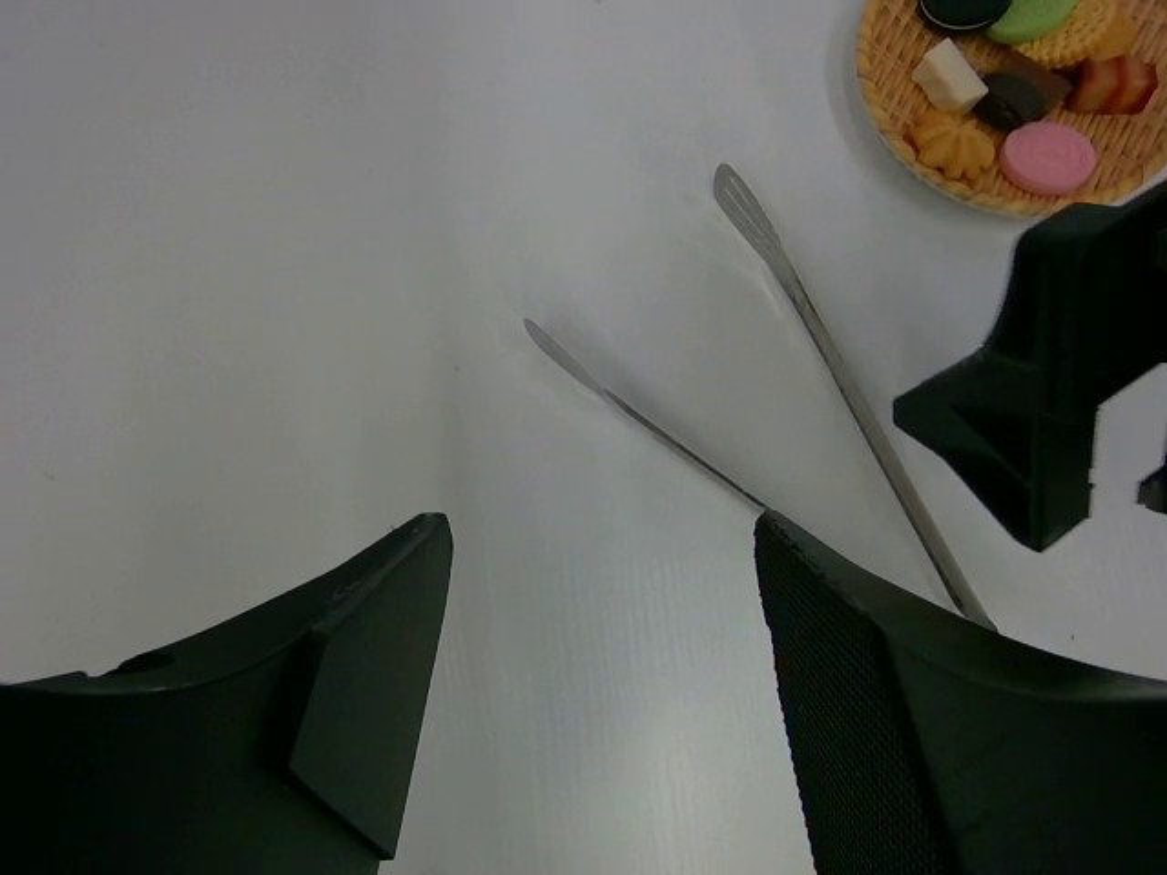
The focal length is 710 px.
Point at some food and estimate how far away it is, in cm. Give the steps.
Pixel: (945, 77)
Edge pixels: (927, 54), (969, 109)
Size in the image = √((969 − 927)² + (109 − 54)²) = 69 px
Real size ≈ 3.5 cm
Depth = focal length × real size / size in the image = 710 × 3.5 / 69 = 36.0 cm
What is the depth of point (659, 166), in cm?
39.0
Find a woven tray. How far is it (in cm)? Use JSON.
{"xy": [894, 35], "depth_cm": 38.0}
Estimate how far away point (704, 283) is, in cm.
37.8
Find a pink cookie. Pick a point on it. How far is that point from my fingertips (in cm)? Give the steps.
Where the fingertips would meet: at (597, 530), depth ≈ 14.9 cm
Pink cookie: at (1047, 159), depth ≈ 35.9 cm
Ahead = object depth − fingertip depth = 35.9 − 14.9 = 21.0 cm
Right of the fingertips ≈ 23.1 cm
Down from the fingertips ≈ -16.1 cm
Distance = √(ahead² + right² + down²) = √(21.0² + 23.1² + (-16.1)²) = 35.1 cm
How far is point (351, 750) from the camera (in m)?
0.093
